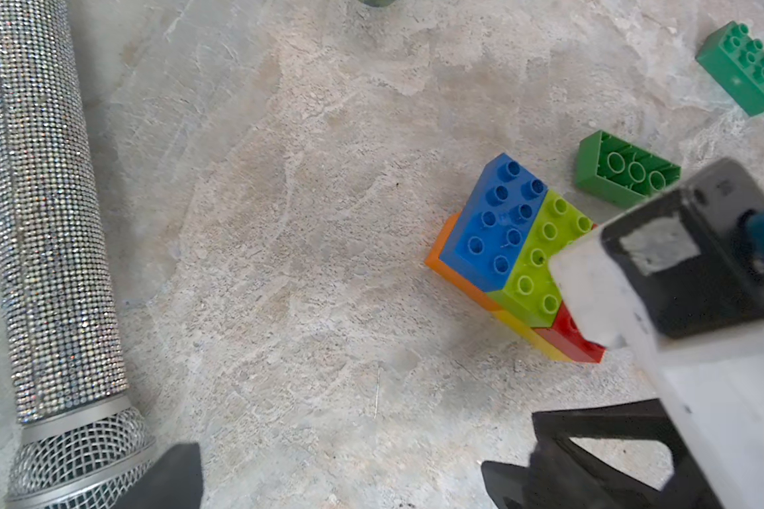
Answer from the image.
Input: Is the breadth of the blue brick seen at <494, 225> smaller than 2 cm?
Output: Nope
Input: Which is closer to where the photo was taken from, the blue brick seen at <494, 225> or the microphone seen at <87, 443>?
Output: The microphone
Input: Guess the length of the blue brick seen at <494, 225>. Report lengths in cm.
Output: 6.2 cm
